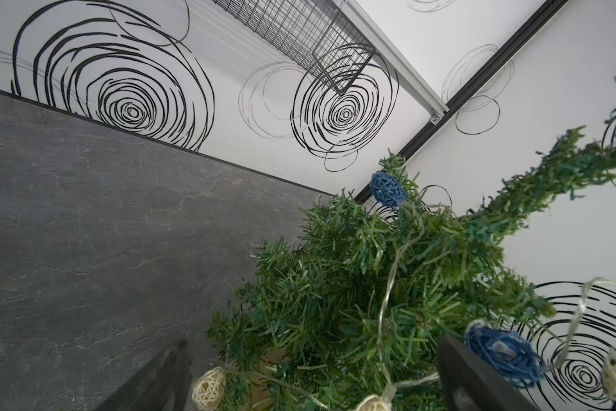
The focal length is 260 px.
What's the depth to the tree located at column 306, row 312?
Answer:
19.2cm
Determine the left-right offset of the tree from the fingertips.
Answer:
left 0.5cm
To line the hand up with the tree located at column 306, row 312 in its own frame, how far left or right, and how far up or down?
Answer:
left 0.5cm, then down 7.0cm
